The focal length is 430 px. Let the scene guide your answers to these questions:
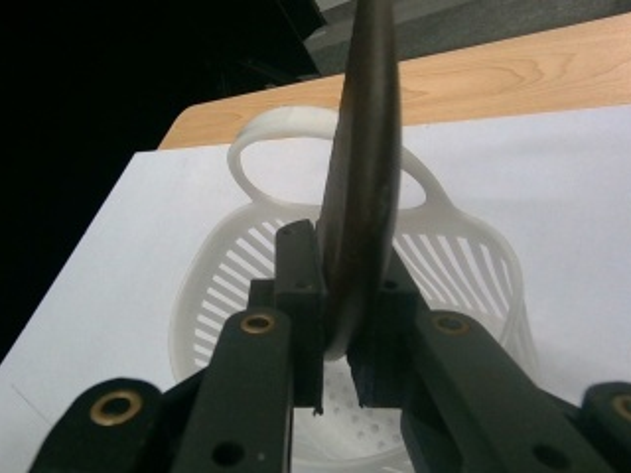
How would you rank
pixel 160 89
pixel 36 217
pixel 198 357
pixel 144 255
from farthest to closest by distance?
pixel 160 89, pixel 36 217, pixel 144 255, pixel 198 357

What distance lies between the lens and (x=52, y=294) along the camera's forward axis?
461 mm

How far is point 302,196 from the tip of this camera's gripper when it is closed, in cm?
22.6

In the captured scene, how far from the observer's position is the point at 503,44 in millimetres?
333

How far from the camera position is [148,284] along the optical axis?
1.238 feet

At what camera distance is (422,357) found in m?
0.071

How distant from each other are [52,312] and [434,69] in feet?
1.464

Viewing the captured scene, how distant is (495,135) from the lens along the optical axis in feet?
0.878

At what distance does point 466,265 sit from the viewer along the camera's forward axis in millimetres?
163

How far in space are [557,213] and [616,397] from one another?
0.184 metres

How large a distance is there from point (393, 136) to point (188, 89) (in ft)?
4.705

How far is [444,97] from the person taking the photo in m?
0.335

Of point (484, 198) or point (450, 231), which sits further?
point (484, 198)

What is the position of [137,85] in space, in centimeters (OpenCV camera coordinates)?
(-51.5, -43.5, 120.0)

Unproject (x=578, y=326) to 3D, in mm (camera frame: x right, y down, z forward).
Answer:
(113, 39, 192)

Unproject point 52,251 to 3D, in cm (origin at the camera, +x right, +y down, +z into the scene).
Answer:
(-66.4, 3.7, 103.5)

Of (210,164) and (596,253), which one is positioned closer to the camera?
(596,253)

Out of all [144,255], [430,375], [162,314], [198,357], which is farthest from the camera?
[144,255]

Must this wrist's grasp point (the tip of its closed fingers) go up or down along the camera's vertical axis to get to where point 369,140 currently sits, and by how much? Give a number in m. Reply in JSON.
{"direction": "up", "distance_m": 0.021}

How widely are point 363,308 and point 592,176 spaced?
0.201 meters

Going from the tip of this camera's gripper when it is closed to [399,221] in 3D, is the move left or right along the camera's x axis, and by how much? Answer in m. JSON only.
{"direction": "right", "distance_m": 0.029}

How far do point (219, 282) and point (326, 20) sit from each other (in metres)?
1.845

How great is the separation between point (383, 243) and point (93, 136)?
1228 mm

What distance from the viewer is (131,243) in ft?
1.407

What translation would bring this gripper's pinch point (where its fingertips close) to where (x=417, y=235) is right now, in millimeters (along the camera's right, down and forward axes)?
(36, -7, 48)

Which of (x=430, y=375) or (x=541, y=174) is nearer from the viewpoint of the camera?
(x=430, y=375)

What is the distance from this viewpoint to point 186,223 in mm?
398
